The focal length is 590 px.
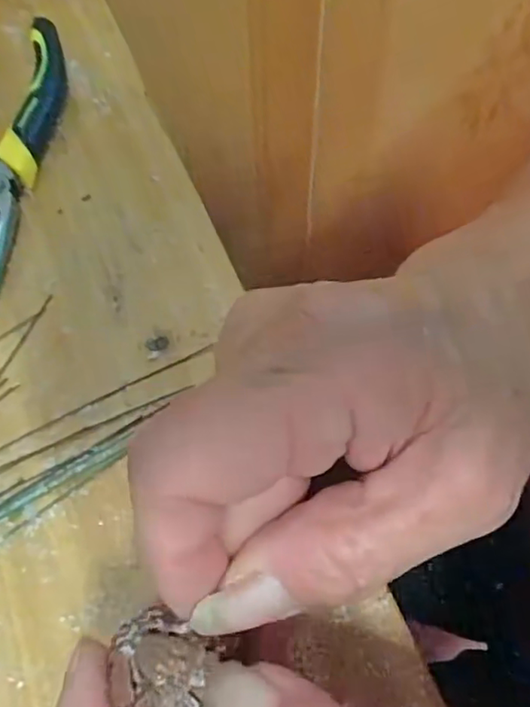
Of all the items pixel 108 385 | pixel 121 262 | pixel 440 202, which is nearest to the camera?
pixel 108 385

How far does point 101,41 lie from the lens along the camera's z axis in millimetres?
317

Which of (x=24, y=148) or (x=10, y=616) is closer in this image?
(x=10, y=616)

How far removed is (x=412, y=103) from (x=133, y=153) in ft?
1.59

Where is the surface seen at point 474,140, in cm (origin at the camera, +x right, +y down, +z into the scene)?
(25.3, -25.7, 72.0)

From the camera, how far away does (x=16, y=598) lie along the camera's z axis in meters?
0.19

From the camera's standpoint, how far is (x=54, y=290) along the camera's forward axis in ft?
0.81

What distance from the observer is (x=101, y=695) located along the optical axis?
0.374ft

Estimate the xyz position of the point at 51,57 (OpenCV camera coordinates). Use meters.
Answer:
(-0.103, -0.142, 0.285)

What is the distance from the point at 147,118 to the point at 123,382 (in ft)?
0.48

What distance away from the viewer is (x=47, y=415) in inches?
8.59

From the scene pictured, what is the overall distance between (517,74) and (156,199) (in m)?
0.57

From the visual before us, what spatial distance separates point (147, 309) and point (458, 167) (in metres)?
0.62

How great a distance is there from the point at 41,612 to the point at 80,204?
17.1 centimetres

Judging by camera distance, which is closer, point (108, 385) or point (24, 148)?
point (108, 385)

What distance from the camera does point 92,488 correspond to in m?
0.21

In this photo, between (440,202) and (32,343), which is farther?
(440,202)

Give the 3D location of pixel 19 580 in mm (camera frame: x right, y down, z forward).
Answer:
(-81, 75, 193)

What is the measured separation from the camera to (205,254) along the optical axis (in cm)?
25.0

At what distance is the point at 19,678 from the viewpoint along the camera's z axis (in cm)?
17.9

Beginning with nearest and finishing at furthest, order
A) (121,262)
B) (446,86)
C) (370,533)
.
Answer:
(370,533)
(121,262)
(446,86)

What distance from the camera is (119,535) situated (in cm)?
19.9
